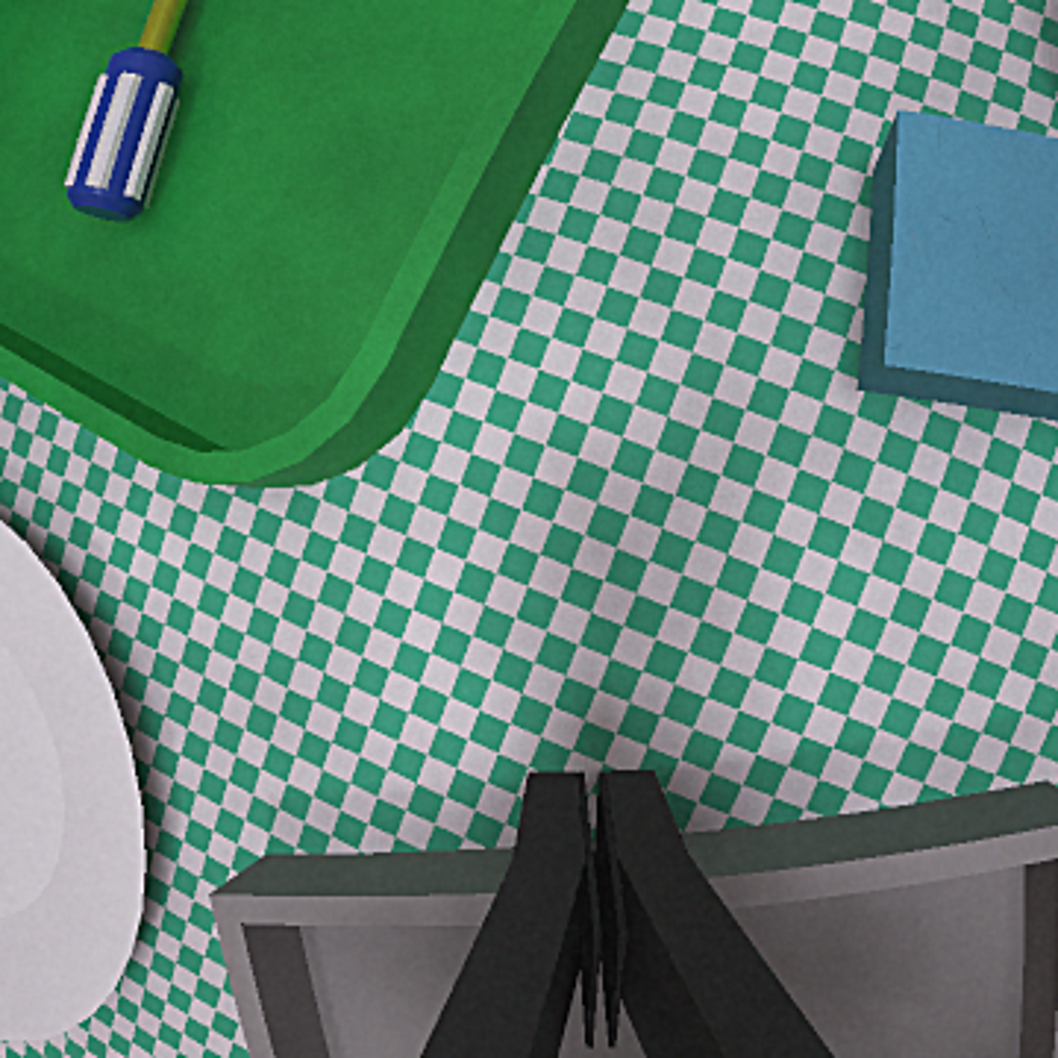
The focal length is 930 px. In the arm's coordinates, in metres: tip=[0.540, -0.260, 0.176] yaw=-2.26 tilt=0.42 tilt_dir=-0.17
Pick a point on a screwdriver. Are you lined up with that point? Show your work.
Screwdriver: at (127, 124)
Where the gripper would land: (644, 700)
Gap right in the image ~ -0.138 m
Gap up in the image ~ 0.153 m
Image right, in the arm's axes = (cos(yaw), sin(yaw)) = (cos(-2.26), sin(-2.26)) = (-0.636, -0.772)
Image up, in the arm's axes = (-sin(yaw), cos(yaw)) = (0.772, -0.636)
Move = gap right * image right + gap up * image up = -0.138 * (-0.636, -0.772) + 0.153 * (0.772, -0.636) = (0.206, 0.009) m
New position = tip + move = (0.540, -0.260) + (0.206, 0.009) = (0.746, -0.251) m
Distance to move = sqrt(0.206**2 + 0.009**2) = 0.206 m
Lined up (within 0.02 m)? 0.206 >= 0.02, so no
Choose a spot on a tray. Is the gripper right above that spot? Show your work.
Tray: at (230, 213)
Where the gripper would land: (644, 700)
Gap right in the image ~ -0.115 m
Gap up in the image ~ 0.130 m
Image right, in the arm's axes = (cos(yaw), sin(yaw)) = (cos(-2.26), sin(-2.26)) = (-0.636, -0.772)
Image up, in the arm's axes = (-sin(yaw), cos(yaw)) = (0.772, -0.636)
Move = gap right * image right + gap up * image up = -0.115 * (-0.636, -0.772) + 0.130 * (0.772, -0.636) = (0.174, 0.006) m
New position = tip + move = (0.540, -0.260) + (0.174, 0.006) = (0.714, -0.254) m
Distance to move = sqrt(0.174**2 + 0.006**2) = 0.174 m
Lined up (within 0.02 m)? 0.174 >= 0.02, so no
